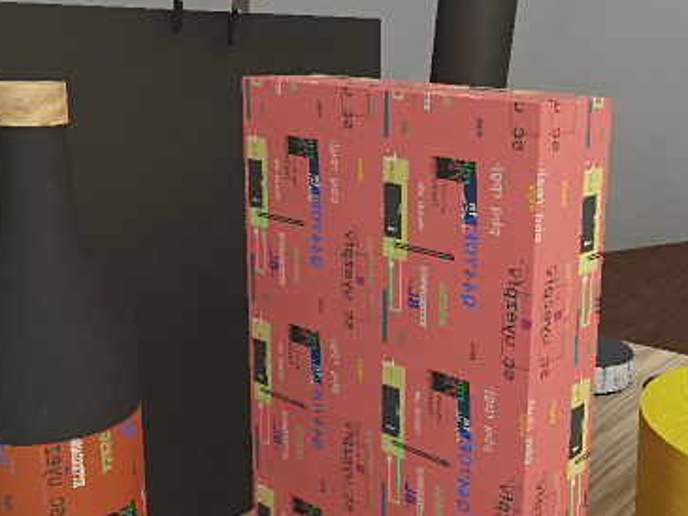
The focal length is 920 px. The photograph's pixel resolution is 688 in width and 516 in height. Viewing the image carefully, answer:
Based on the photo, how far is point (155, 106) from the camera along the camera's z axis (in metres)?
0.91

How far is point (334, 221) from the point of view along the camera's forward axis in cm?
47.4

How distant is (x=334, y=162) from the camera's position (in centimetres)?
46.6

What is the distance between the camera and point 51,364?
0.41 m
